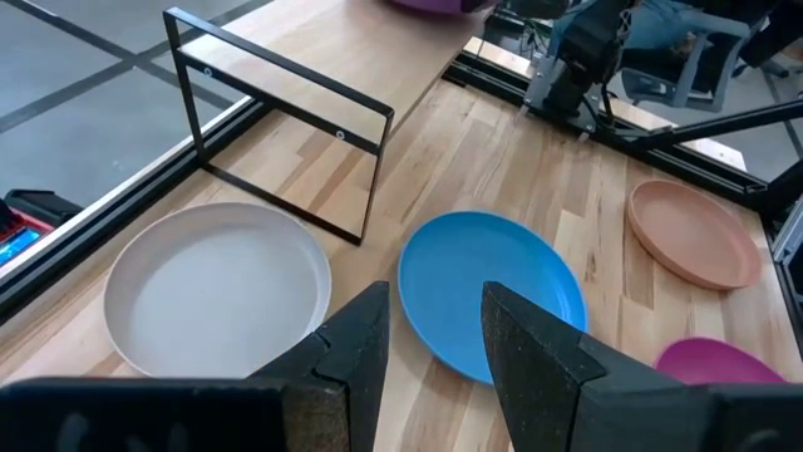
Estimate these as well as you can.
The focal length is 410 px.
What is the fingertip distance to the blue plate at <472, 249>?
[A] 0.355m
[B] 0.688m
[A]
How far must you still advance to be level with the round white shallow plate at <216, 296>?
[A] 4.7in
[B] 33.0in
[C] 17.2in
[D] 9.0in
[D]
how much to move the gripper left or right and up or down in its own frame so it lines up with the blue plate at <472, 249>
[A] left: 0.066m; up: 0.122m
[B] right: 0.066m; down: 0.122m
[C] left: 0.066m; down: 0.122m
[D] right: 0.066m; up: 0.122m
[B]
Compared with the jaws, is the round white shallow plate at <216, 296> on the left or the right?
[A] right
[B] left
[B]
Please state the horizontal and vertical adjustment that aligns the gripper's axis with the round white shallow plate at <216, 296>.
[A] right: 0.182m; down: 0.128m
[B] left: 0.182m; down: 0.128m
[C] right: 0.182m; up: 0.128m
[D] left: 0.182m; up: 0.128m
[B]
